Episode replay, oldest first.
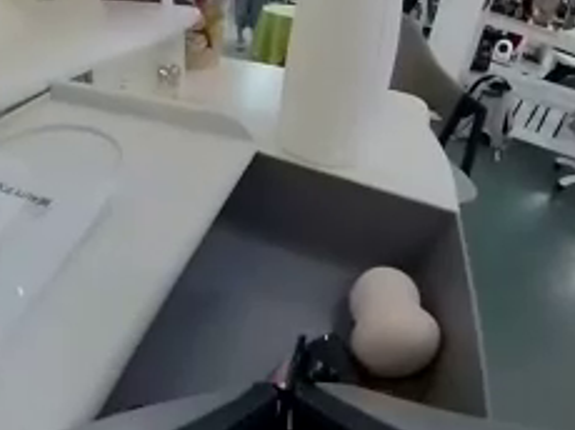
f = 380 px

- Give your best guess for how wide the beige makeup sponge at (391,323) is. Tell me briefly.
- Maybe 3.9 cm.
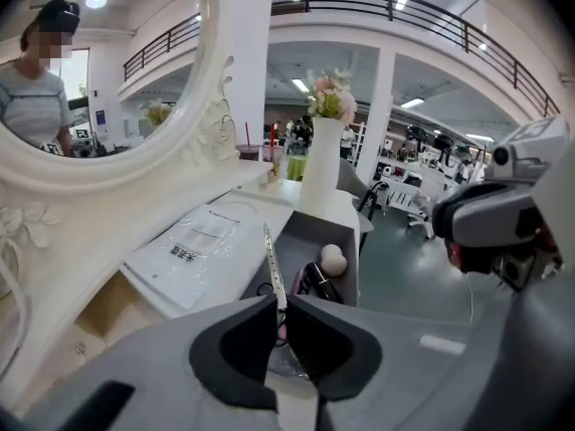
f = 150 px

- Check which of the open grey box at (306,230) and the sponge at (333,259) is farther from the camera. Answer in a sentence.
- The open grey box is the farther one.
